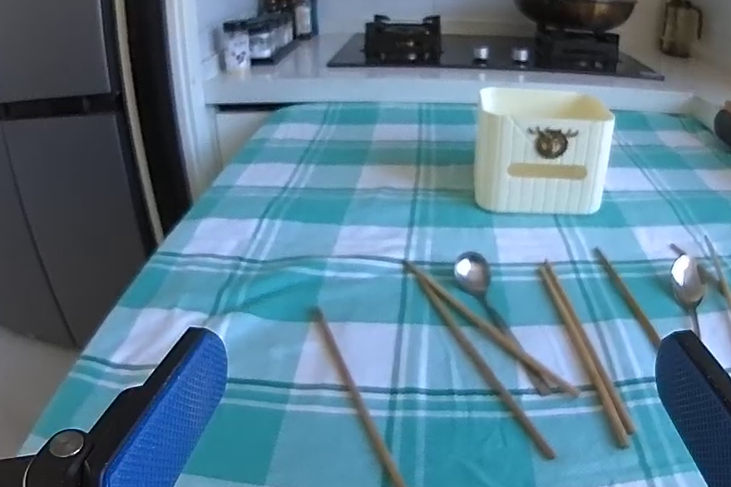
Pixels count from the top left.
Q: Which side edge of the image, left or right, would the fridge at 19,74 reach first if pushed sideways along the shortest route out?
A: left
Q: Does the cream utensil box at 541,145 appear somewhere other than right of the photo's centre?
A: no
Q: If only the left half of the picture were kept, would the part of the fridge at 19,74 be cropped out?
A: no
